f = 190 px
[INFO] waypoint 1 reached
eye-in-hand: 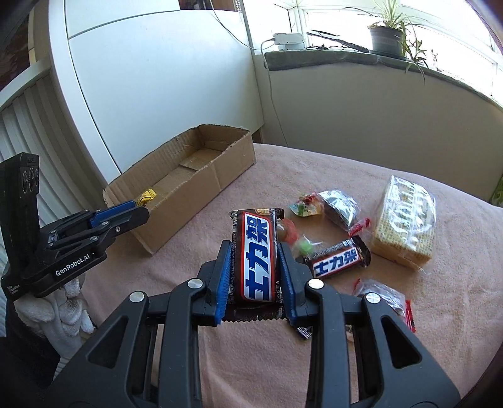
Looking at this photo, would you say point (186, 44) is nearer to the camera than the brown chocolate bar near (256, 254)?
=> no
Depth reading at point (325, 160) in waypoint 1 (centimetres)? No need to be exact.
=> Maybe 33 cm.
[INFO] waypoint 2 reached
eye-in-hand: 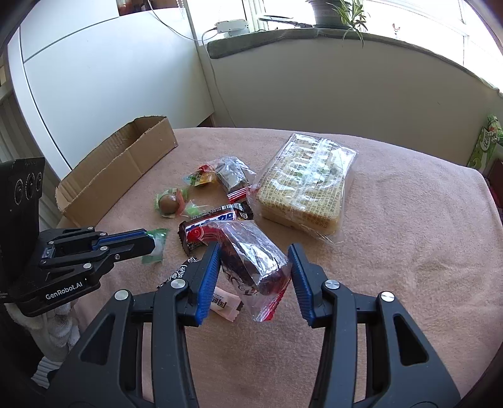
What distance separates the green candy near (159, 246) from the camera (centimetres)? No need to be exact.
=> 16 cm from the camera.
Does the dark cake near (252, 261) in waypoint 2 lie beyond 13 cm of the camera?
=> no
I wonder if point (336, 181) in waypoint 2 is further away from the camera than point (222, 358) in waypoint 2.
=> yes
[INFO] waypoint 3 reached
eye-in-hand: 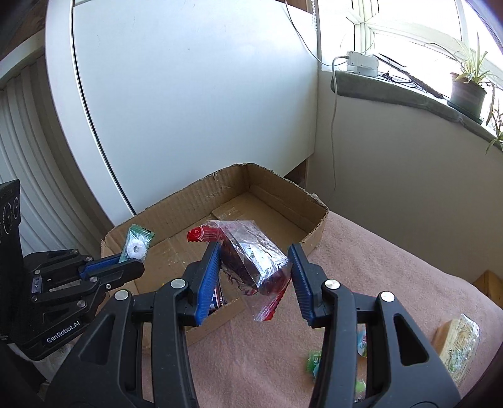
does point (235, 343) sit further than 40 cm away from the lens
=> no
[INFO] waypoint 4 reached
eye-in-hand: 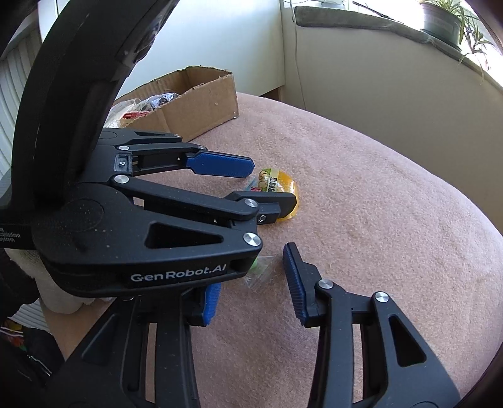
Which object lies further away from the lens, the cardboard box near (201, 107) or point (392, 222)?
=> The cardboard box near (201, 107), I'd say.
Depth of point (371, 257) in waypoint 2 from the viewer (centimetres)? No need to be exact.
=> Estimated at 14 cm.
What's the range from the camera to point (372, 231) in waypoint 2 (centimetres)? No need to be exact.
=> That's 16 cm.
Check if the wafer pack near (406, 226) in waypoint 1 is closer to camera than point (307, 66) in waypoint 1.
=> yes
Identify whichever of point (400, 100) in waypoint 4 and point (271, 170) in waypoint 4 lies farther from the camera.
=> The farther one is point (400, 100) in waypoint 4.
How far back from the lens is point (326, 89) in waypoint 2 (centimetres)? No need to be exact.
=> It's about 54 cm away.
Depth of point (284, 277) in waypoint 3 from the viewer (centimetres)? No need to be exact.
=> Approximately 10 cm.
